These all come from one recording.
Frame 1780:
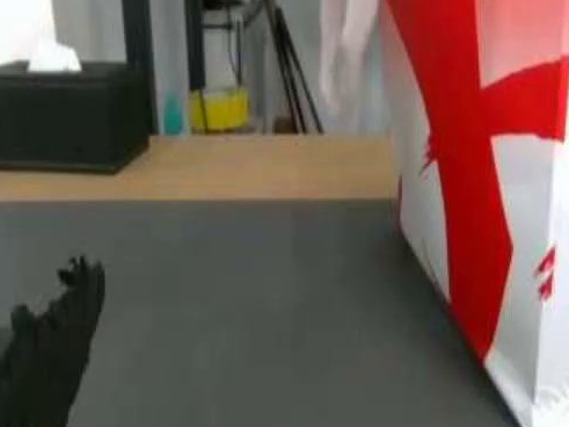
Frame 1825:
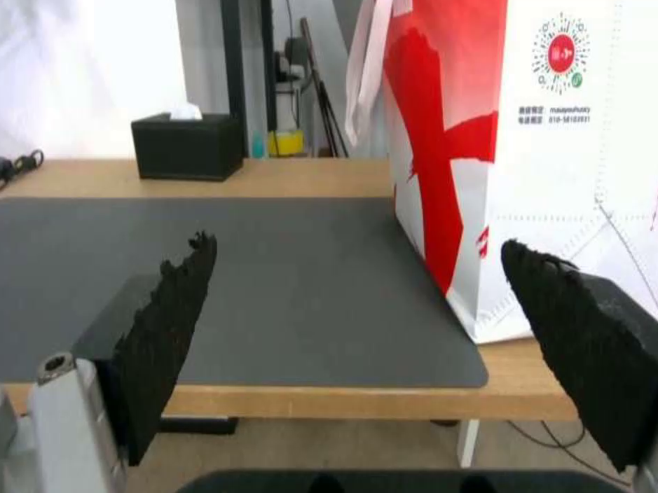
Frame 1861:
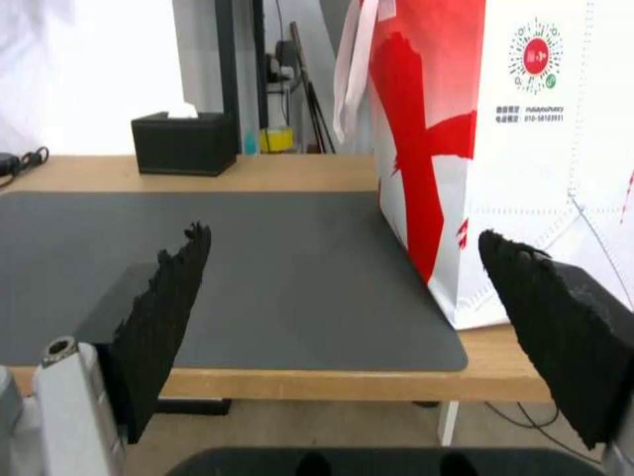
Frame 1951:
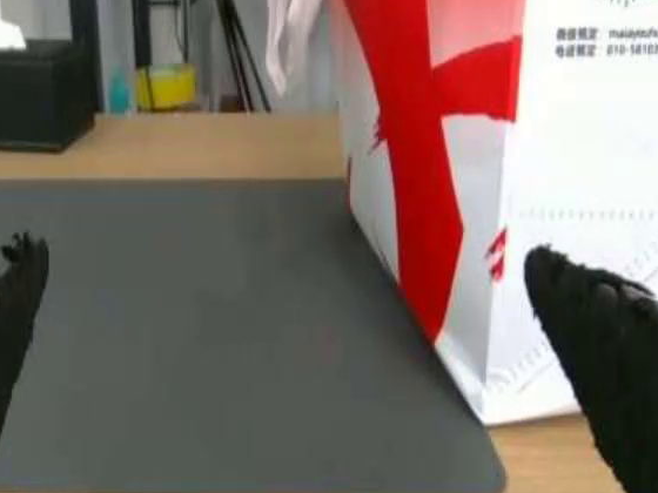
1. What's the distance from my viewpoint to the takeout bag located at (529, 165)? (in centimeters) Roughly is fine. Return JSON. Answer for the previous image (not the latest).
{"value_cm": 28}
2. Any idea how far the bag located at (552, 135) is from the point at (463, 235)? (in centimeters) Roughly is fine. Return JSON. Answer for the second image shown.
{"value_cm": 9}
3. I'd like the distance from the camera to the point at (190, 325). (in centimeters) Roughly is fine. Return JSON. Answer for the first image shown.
{"value_cm": 44}
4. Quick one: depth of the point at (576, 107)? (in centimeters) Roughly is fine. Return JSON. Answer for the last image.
{"value_cm": 30}
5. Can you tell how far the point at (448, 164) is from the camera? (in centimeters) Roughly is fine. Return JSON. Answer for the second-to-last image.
{"value_cm": 30}
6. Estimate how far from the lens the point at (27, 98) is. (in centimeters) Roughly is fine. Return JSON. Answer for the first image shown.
{"value_cm": 74}
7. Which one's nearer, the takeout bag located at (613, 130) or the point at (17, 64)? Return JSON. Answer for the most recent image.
{"value": "takeout bag located at (613, 130)"}
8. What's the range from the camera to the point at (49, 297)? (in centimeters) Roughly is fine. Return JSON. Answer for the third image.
{"value_cm": 38}
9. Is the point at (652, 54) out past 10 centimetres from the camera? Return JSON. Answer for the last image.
{"value": true}
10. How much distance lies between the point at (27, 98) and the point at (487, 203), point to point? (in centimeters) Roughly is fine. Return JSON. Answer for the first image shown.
{"value_cm": 62}
